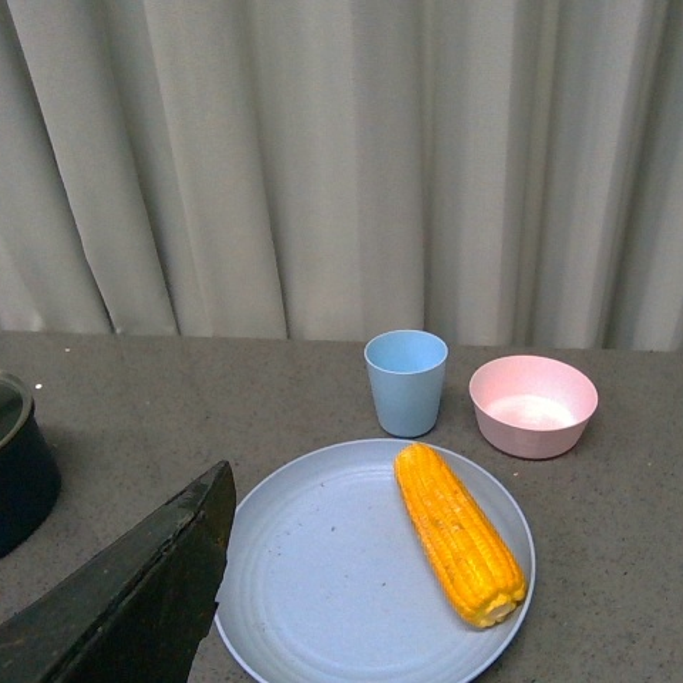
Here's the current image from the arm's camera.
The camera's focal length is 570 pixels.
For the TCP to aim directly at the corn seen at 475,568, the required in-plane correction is 32 mm to the right and 233 mm down.
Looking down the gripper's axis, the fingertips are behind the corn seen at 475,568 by 167 mm.
